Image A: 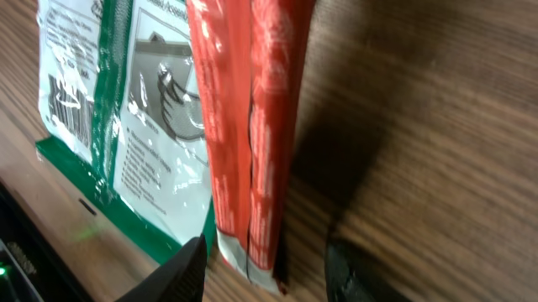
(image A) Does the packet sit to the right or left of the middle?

left

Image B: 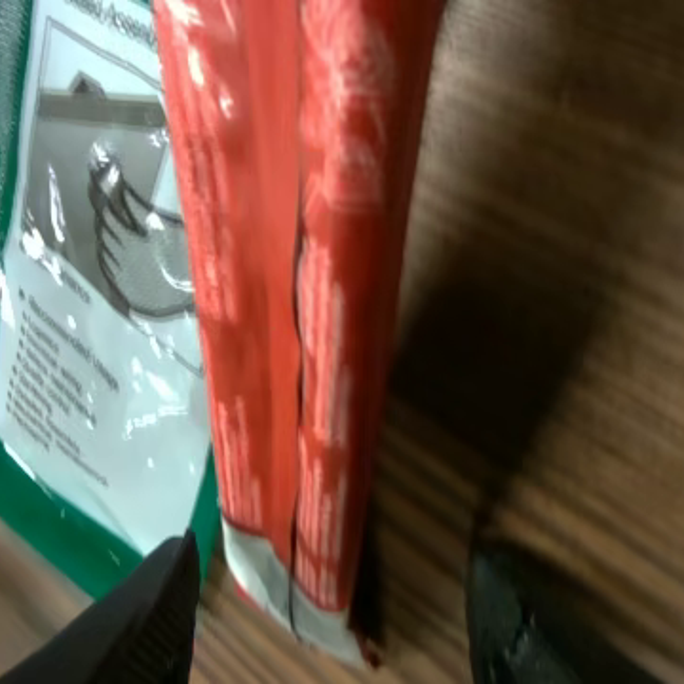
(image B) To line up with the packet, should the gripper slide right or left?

left

